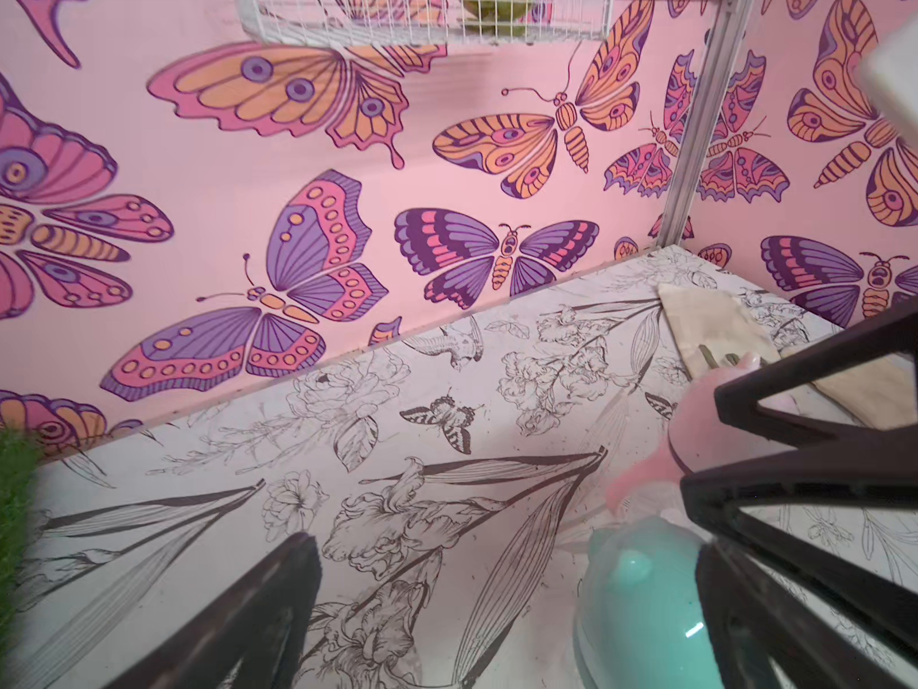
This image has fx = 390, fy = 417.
move needed by the fingertips to reach the teal cap at [638, 596], gripper frame
(in cm) Positive means left and down and forward. -> [-4.8, 5.8, 2.6]
How much left-right adjustment before the fingers are lined up with the pink baby bottle at [692, 417]? (in cm) Count left as positive. -> -11.1
In the direction the gripper is pointing, how far off is the pink baby bottle at [692, 417]? (in cm) -> 12.7
